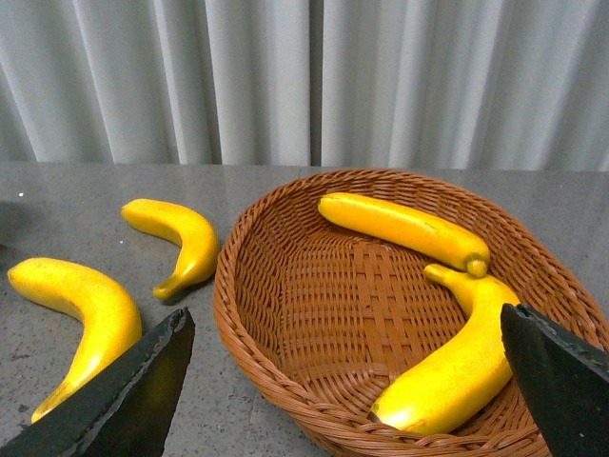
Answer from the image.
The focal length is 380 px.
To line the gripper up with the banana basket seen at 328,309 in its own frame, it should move 0.012 m right and 0.149 m down.
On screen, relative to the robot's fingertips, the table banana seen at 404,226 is higher.
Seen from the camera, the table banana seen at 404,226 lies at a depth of 0.383 m.
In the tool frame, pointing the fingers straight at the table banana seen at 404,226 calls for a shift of 0.092 m right and 0.116 m down.
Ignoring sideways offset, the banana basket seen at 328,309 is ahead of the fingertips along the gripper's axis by 0.171 m.
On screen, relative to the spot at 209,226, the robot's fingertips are lower.
